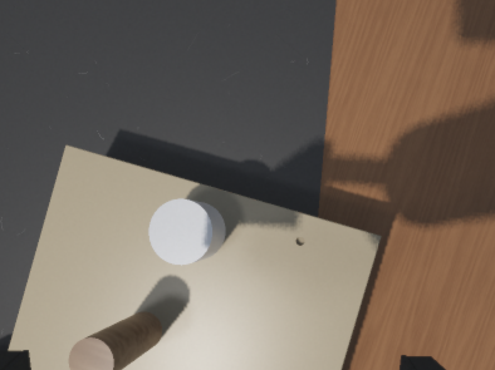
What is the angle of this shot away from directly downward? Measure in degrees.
about 11 deg

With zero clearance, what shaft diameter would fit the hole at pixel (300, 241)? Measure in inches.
about 0.2 inches

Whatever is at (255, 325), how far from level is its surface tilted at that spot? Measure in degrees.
about 0 deg

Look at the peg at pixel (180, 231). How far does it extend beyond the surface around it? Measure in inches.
about 1.2 inches

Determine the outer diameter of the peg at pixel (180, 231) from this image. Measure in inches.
about 1.4 inches

